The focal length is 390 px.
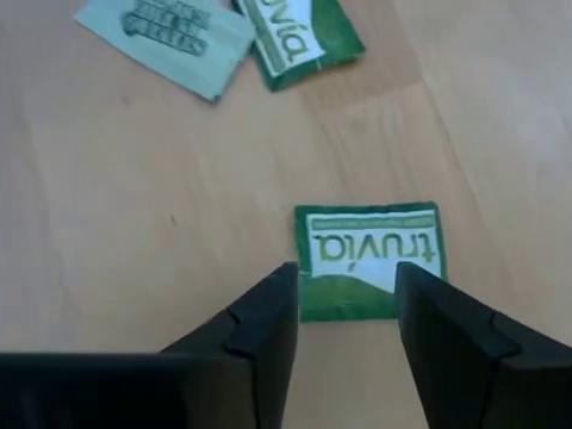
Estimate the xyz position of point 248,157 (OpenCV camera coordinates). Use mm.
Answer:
(-13, -20, 140)

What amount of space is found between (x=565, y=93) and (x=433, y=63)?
0.055 m

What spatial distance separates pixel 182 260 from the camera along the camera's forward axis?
0.435 feet

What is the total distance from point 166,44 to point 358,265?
10.9 cm

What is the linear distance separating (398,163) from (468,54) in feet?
0.182

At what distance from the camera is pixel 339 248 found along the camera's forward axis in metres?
0.133

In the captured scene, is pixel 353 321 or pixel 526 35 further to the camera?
pixel 526 35

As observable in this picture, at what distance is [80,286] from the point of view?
131 mm

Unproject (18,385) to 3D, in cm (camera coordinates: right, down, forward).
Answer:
(-2.5, 1.6, 3.8)

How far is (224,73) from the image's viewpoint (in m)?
0.145

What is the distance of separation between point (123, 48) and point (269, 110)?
6.0cm

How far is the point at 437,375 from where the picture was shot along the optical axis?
0.257 ft

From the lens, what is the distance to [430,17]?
0.152m

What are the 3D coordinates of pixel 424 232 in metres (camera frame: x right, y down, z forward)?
(0.050, 0.007, 0.134)

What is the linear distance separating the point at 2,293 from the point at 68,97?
0.071 m

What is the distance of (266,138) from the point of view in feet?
0.464

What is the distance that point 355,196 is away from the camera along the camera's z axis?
13.7cm

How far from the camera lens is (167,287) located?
0.429 feet

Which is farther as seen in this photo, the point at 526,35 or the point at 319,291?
the point at 526,35

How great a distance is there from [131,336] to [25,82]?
3.91 inches
